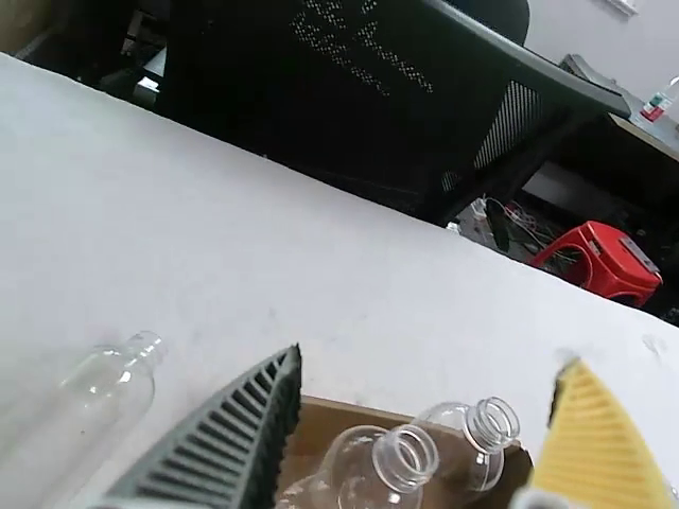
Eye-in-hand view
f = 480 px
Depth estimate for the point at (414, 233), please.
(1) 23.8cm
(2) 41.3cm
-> 2
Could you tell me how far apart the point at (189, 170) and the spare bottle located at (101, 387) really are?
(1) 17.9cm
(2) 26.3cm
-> 1
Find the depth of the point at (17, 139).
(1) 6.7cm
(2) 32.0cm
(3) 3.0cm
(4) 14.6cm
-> 2
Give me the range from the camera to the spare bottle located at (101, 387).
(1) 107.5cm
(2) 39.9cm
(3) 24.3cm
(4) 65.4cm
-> 3
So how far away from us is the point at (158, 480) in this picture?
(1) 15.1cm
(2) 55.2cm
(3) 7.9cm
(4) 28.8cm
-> 3
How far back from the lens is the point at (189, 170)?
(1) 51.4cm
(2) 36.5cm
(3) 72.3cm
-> 2
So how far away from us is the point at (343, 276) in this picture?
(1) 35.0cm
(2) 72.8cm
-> 1
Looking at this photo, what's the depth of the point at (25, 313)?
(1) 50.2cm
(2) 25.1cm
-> 2
